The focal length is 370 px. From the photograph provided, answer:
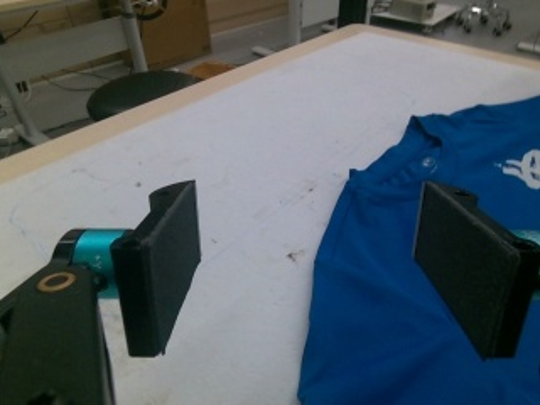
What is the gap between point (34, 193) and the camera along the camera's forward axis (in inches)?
12.47

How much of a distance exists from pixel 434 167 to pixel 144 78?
0.989 metres

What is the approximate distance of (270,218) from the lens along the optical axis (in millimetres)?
287

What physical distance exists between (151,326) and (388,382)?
0.158m

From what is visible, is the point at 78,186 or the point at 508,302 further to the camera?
the point at 78,186

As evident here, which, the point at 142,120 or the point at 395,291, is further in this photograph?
the point at 142,120

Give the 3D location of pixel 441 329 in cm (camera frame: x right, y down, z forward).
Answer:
(9.6, 7.1, 20.2)

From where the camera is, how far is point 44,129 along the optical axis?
5.650ft

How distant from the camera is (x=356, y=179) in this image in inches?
11.82

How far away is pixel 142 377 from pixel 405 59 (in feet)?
1.767

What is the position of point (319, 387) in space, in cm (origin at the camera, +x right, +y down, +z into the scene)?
(2.6, 9.5, 18.7)

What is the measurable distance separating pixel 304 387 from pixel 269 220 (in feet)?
0.423

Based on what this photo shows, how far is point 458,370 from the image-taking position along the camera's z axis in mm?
189

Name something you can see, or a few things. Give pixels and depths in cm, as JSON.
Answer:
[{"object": "T-shirt", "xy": [458, 169], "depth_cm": 32.5}]

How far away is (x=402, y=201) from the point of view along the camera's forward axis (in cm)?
29.2

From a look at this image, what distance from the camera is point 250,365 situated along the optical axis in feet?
0.652

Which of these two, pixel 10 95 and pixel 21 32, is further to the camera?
pixel 21 32

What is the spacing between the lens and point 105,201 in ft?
1.003
